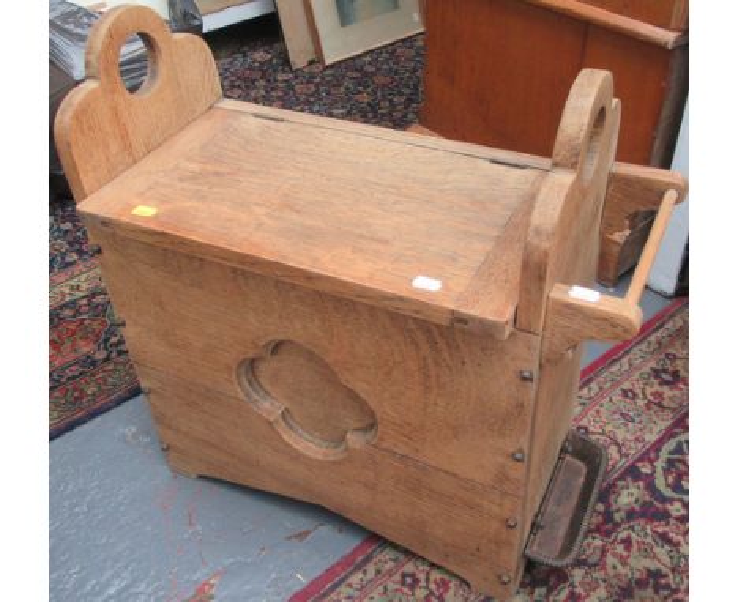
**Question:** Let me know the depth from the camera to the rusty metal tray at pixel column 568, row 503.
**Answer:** Around 1.45 m

